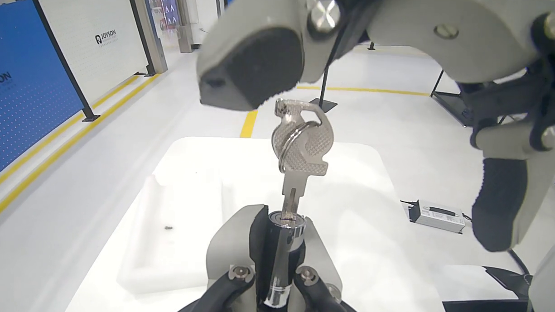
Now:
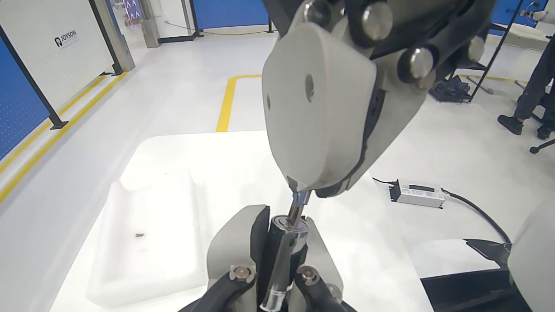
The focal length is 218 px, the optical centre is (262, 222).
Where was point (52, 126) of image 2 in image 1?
[84, 118]
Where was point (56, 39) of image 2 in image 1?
[97, 37]
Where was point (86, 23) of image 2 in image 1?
[126, 24]
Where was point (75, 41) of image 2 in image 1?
[114, 40]
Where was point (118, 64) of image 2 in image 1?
[152, 66]
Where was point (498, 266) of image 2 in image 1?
[516, 297]
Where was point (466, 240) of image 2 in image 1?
[485, 268]
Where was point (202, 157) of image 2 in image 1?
[231, 160]
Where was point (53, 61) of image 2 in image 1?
[92, 57]
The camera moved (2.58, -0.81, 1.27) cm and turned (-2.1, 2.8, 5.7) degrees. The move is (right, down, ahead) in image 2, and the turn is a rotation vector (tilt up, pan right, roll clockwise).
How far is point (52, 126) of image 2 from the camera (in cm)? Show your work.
Match in image 1: (84, 118)
Lens distortion: too large to triangulate
Estimated depth: about 207.0 cm
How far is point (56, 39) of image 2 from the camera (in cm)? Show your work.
Match in image 1: (97, 37)
Lens distortion: too large to triangulate
Estimated depth: about 197.6 cm
